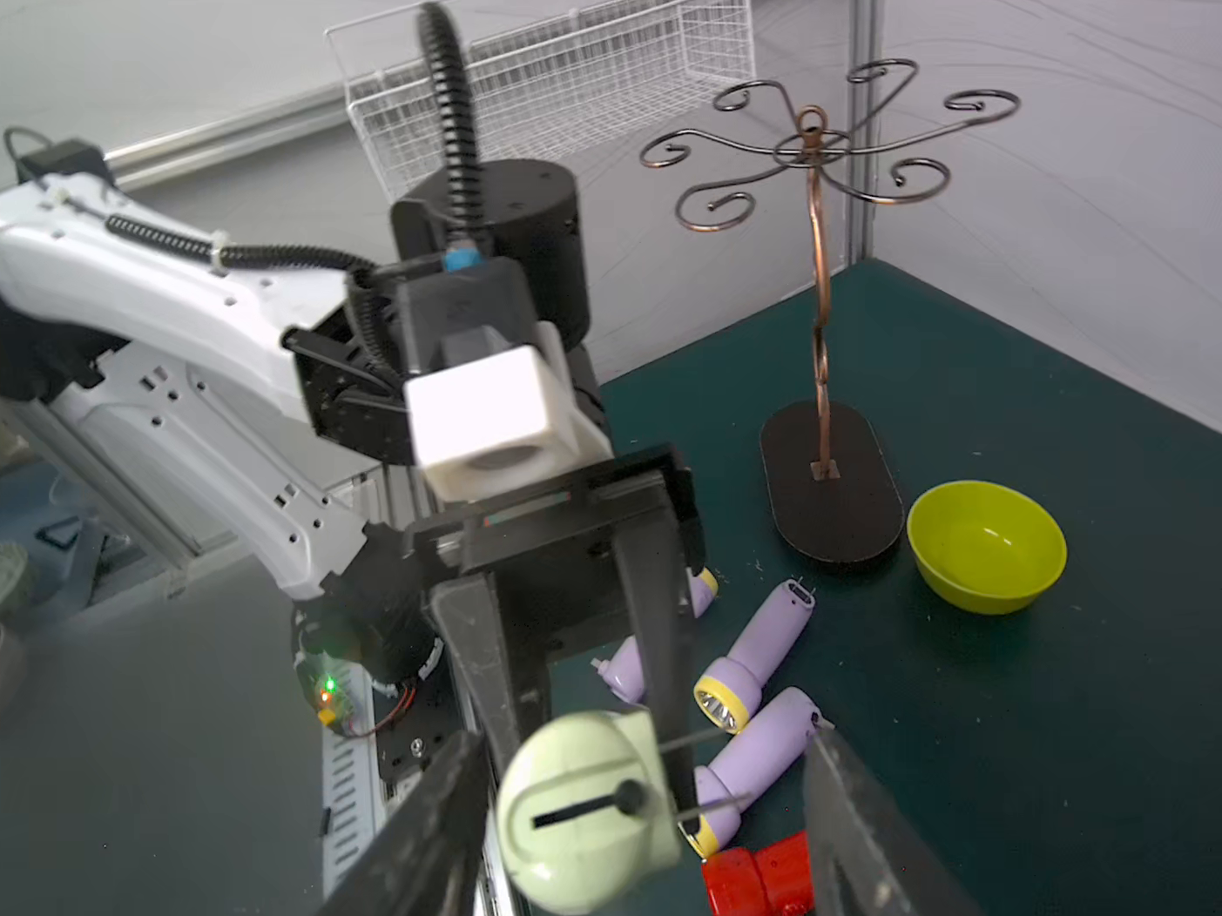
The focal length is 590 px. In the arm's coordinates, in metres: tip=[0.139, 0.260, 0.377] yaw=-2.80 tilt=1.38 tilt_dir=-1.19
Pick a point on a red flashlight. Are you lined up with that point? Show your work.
Red flashlight: pixel (756, 885)
Spot straight below the gripper: (673, 856)
Error right in the image: about 0.010 m
Error up in the image: about 0.080 m (as if seen from straight overhead; perspective puts the point's pixel below the landing spot)
Image right, in the arm's axes = (cos(yaw), sin(yaw)) = (cos(-2.80), sin(-2.80)) = (-0.942, -0.335)
Image up, in the arm's axes = (-sin(yaw), cos(yaw)) = (0.335, -0.942)
Move = error right * image right + error up * image up = 0.010 * (-0.942, -0.335) + 0.080 * (0.335, -0.942) = (0.017, -0.079) m
Target = tip + move = (0.139, 0.260) + (0.017, -0.079) = (0.156, 0.181) m
Distance to move = sqrt(0.017^2 + (-0.079)^2) = 0.081 m
Lined up (within 0.02 m)? 0.081 >= 0.02, so no
